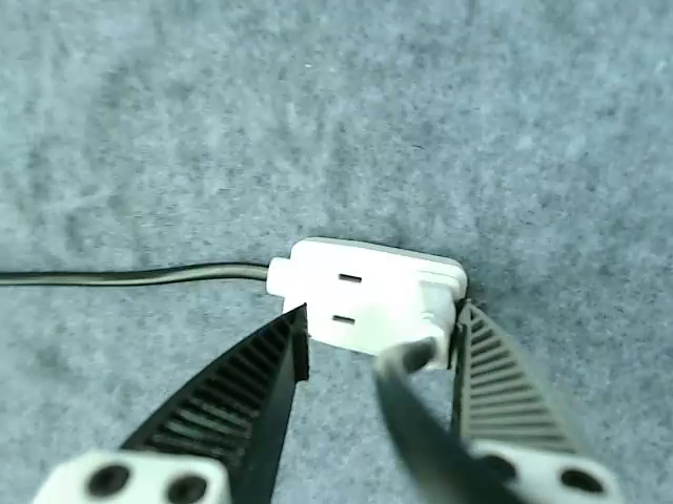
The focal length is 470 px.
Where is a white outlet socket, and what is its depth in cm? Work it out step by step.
Location: (368, 294)
Opposite edges: (269, 273), (454, 317)
Size in the image = √((454 − 269)² + (317 − 273)²) = 190 px
Actual size ≈ 5.7 cm
Depth = focal length × actual size ÷ size in the image = 470 × 5.7 ÷ 190 = 14.1 cm
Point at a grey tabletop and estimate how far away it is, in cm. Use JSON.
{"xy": [473, 126], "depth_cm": 13.2}
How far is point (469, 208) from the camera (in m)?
0.14
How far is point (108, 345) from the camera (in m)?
0.17
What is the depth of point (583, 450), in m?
0.08
